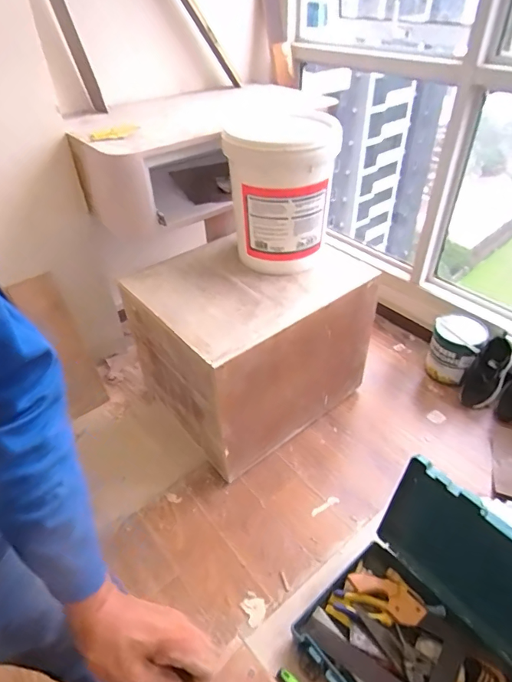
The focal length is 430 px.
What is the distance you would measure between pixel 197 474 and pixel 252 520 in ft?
0.719

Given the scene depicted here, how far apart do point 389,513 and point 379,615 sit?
0.221m

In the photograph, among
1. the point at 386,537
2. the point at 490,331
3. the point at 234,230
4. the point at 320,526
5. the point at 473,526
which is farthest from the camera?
the point at 490,331

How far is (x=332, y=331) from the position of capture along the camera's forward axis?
50.09 inches

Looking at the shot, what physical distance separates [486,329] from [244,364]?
1.014 metres

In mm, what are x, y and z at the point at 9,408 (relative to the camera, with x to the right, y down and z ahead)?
(-197, 54, 346)

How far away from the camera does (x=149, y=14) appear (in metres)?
1.344

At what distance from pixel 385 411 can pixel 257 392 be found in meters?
0.640

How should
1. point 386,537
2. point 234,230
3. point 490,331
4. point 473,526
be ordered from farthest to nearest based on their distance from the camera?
point 490,331
point 234,230
point 386,537
point 473,526

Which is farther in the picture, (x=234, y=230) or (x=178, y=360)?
(x=234, y=230)

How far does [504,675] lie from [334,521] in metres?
0.477

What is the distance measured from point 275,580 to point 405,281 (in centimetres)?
125.2

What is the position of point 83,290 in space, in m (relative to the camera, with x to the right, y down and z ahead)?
(-0.590, -0.172, 1.483)

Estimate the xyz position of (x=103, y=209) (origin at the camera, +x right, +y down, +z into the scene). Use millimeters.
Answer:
(-443, -383, 1260)

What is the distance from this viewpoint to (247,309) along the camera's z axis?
44.89 inches

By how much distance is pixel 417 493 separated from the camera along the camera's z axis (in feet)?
3.107

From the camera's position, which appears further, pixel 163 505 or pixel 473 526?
pixel 163 505

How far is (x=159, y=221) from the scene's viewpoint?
122.5 cm

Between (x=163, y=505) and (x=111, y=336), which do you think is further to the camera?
(x=111, y=336)

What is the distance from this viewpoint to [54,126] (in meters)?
1.219

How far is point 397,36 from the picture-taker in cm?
161.8

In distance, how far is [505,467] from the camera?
134.6cm

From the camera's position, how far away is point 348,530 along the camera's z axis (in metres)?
1.202
